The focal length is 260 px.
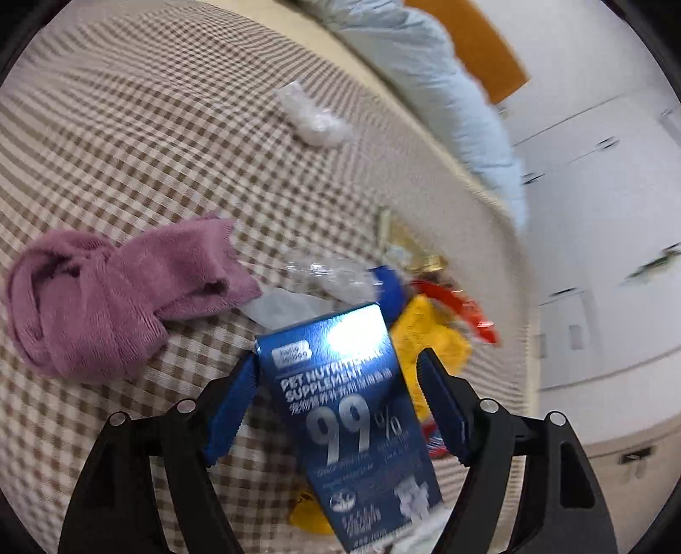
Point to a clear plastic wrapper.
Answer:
(332,272)

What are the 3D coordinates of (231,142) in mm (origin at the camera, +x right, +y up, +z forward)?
(-95, 129, 196)

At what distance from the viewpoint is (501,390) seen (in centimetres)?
41.6

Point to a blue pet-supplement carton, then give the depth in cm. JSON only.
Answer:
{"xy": [353, 404], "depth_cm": 11.3}

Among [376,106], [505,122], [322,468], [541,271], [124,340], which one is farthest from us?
[505,122]

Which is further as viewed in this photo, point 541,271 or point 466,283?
point 541,271

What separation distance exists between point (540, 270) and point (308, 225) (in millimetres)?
1422

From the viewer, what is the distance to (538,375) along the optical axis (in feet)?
3.044

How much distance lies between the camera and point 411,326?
0.755 ft

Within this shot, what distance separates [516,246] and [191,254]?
0.803 meters

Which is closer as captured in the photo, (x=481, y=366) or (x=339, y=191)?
(x=339, y=191)

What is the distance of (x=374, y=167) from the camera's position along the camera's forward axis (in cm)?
33.0

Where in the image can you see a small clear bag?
(315, 114)

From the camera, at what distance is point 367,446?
10.9cm

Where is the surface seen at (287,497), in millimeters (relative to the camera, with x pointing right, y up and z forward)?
(-34, -145, 135)

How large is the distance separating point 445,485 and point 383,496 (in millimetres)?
246

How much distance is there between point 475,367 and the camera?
0.357m

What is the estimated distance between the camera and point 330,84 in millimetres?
346

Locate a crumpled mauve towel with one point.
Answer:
[106,293]

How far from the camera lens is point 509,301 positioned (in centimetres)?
58.5

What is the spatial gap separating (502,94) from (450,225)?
5.088 feet
